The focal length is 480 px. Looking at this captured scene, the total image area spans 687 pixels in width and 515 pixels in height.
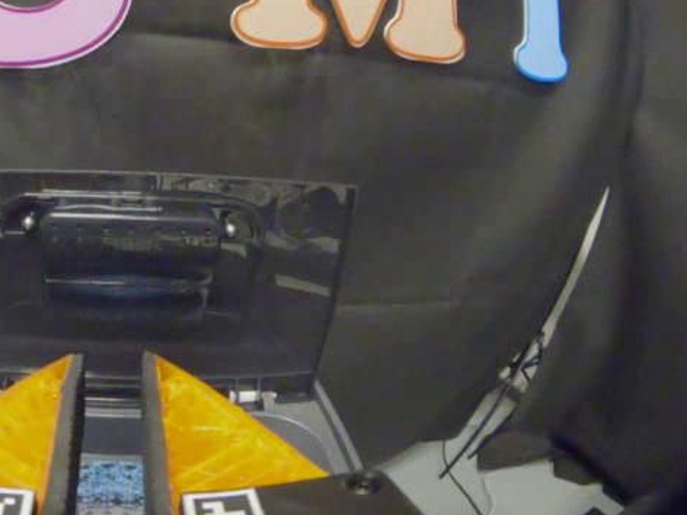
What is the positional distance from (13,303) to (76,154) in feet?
0.748

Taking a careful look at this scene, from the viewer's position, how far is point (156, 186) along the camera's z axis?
0.983ft

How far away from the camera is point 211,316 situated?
0.371 metres

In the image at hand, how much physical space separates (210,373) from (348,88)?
1.231 feet

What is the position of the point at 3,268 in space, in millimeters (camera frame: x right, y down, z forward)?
(-241, 18, 282)

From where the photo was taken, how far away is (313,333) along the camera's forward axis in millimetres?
412

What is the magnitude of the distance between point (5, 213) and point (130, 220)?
93mm

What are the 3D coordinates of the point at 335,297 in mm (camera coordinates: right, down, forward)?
(-5, 38, 402)

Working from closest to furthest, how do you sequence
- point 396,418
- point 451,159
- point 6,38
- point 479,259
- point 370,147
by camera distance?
point 6,38 → point 370,147 → point 451,159 → point 479,259 → point 396,418

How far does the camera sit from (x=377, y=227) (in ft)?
2.080

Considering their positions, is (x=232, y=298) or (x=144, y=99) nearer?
(x=232, y=298)

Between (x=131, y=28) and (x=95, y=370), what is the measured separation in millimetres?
381

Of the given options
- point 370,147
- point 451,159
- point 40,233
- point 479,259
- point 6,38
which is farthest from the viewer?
point 479,259

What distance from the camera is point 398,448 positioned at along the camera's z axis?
3.172ft

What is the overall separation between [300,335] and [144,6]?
391 mm

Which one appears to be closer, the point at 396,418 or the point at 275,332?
the point at 275,332

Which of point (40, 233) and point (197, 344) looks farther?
point (197, 344)

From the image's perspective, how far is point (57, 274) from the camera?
29.6cm

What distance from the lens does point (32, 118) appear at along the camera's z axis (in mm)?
402

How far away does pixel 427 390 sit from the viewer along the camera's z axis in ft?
2.885

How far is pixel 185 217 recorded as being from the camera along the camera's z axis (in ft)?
0.995

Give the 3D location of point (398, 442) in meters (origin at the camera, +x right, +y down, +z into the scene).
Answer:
(0.155, 0.444, 0.952)

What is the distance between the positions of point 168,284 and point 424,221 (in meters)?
0.415
